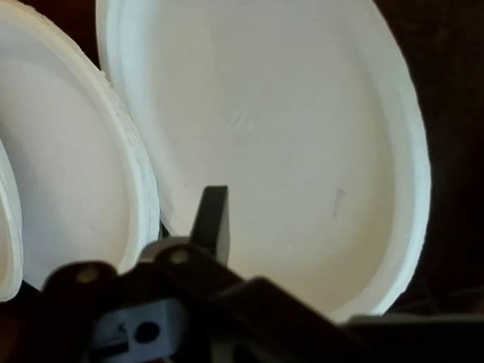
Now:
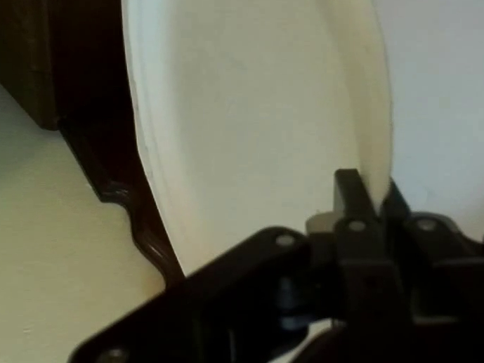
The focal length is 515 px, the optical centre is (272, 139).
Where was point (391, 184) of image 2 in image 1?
on the gripper
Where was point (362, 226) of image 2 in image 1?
on the gripper
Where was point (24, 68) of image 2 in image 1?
out of view
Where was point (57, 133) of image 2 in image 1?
out of view
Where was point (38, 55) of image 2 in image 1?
out of view
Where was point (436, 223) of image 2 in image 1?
on the gripper
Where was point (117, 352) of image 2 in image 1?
on the gripper
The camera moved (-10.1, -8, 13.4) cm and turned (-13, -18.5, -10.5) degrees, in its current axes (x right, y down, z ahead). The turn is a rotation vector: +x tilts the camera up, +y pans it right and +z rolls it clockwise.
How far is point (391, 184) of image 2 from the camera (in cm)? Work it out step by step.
Match in image 1: it moves with the camera, so can't triangulate
Depth by eye ≈ 15.2 cm
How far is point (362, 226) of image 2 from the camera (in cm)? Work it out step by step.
Match in image 1: it moves with the camera, so can't triangulate
Depth by eye ≈ 12.7 cm
